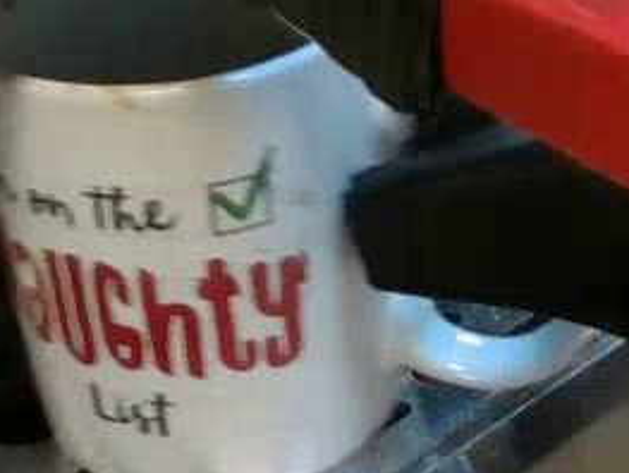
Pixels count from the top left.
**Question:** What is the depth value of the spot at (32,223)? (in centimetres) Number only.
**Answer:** 26.2

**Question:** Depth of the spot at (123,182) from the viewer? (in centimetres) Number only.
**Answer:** 25.1

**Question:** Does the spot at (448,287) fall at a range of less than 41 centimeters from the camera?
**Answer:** Yes

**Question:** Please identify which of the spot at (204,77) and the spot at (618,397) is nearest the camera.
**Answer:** spot at (204,77)

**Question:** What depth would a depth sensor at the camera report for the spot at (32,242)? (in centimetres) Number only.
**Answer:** 26.4

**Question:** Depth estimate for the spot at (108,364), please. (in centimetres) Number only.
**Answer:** 27.5

